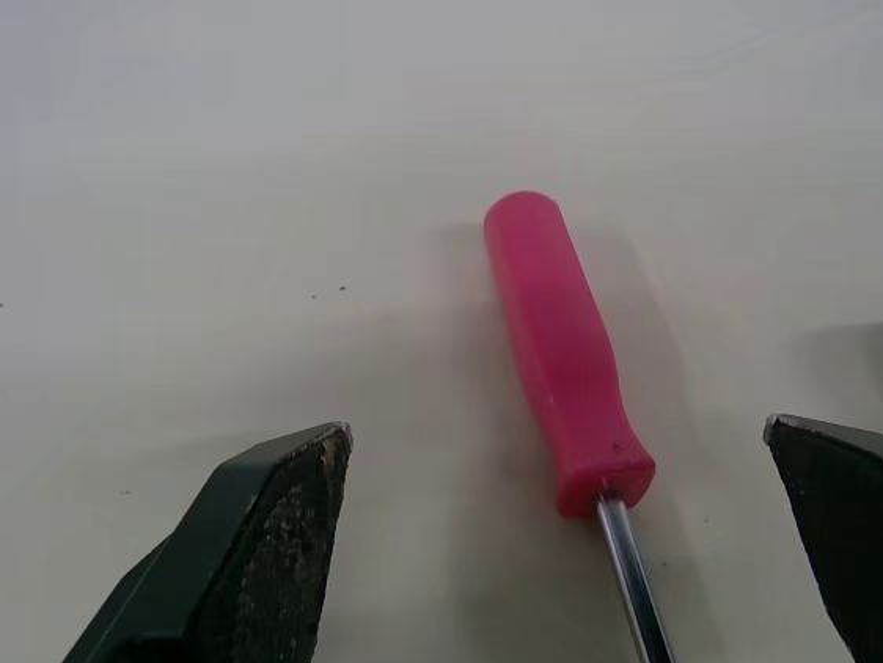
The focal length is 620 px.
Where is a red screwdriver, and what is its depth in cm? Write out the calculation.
Location: (567, 368)
Opposite edges: (558, 488), (652, 461)
Size in pixels = √((652 - 558)² + (488 - 461)²) = 98 px
Real size ≈ 1.9 cm
Distance = focal length · real size / size in pixels = 620 · 1.9 / 98 = 12.0 cm
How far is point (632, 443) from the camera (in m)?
0.120
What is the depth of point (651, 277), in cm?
16.8
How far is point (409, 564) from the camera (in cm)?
11.3
